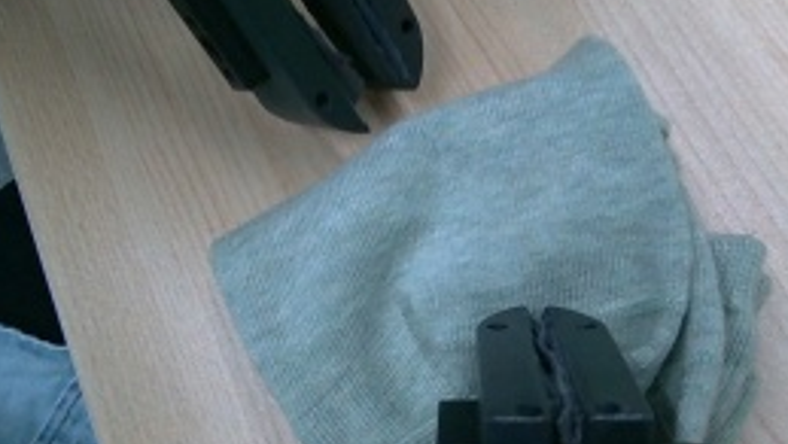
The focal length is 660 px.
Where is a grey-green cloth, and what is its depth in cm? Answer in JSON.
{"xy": [509, 205], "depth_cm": 9.8}
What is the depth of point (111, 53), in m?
0.166
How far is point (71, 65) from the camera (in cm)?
16.7
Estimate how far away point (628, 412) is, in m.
0.067
